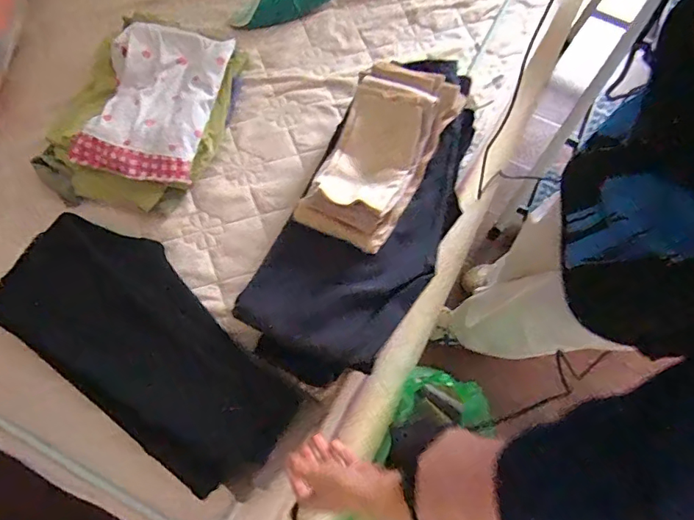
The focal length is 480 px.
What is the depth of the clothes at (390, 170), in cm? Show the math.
Opposite edges: (421, 71), (339, 239)
True size: about 25.5 cm
Size in the image = sqrt((421 - 339)^2 + (239 - 71)^2) = 187 px
Depth = focal length * true size / size in the image = 480 * 25.5 / 187 = 65.5 cm
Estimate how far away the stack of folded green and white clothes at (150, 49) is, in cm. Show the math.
Opposite edges: (178, 27), (72, 202)
True size: about 31.8 cm
Size in the image = sqrt((178 - 72)^2 + (202 - 27)^2) = 205 px
Depth = focal length * true size / size in the image = 480 * 31.8 / 205 = 74.5 cm
